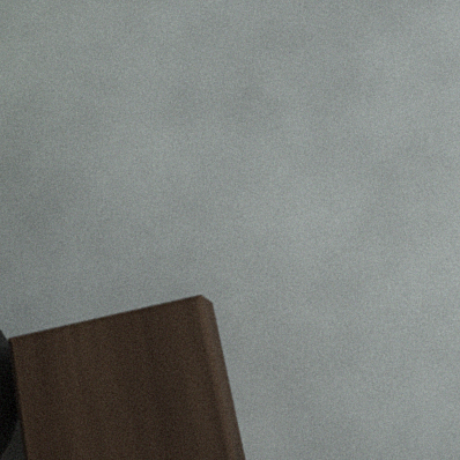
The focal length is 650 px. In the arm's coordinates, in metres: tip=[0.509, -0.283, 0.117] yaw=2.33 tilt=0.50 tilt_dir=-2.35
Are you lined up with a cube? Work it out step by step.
Cube: pixel (127, 387)
Where the gripper would land: (246, 366)
Error right in the picture ≈ -0.027 m
Error up in the picture ≈ -0.002 m
Picture right, in the arm's axes = (cos(yaw), sin(yaw)) = (cos(2.33), sin(2.33)) = (-0.688, 0.725)
Picture up, in the arm's axes = (-sin(yaw), cos(yaw)) = (-0.725, -0.688)
Move = error right × picture right + error up × picture up = -0.027 × (-0.688, 0.725) + (-0.002) × (-0.725, -0.688) = (0.020, -0.018) m
Goal = tip + move = (0.509, -0.283) + (0.020, -0.018) = (0.529, -0.301) m
Distance to move = √(0.020² + (-0.018)²) = 0.027 m
Lined up (within 0.02 m)? 0.027 ≥ 0.02, so no
